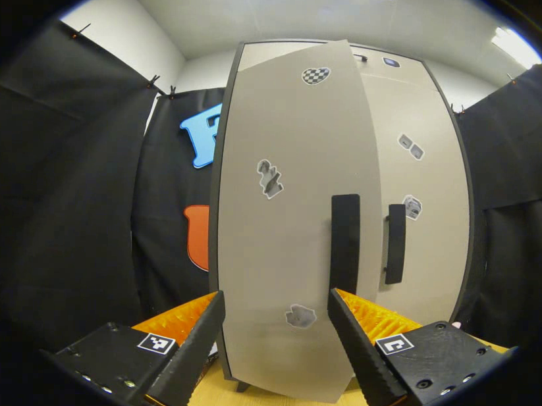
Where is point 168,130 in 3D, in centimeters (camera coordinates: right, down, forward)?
(-54.9, -43.3, 96.6)

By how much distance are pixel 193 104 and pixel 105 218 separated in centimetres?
80.7

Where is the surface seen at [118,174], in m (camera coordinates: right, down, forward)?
(-0.677, -0.140, 0.746)

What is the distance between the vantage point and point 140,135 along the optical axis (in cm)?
86.9

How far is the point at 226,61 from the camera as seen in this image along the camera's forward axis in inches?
63.46

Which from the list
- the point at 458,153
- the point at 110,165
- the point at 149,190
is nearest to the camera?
the point at 458,153

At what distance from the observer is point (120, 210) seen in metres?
0.751

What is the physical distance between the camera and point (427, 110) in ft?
1.058

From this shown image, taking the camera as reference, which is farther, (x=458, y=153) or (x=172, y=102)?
(x=172, y=102)

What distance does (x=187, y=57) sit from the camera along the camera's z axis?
5.472 feet

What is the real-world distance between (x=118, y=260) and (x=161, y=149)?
639 millimetres

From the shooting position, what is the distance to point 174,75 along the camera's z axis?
1.599 meters

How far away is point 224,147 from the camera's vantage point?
0.349 m

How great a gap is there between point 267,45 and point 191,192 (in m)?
0.752

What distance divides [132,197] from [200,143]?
442 mm

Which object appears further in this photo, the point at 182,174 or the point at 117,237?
the point at 182,174

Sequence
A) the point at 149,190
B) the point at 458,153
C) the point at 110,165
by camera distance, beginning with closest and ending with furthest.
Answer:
the point at 458,153
the point at 110,165
the point at 149,190

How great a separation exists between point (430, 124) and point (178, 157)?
3.319 feet

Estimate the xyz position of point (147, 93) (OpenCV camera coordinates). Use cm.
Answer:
(-68.9, -67.8, 85.7)

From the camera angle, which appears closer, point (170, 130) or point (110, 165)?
point (110, 165)

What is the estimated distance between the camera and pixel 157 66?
4.309 ft

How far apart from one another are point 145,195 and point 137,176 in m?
0.123

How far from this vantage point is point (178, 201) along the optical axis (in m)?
0.905
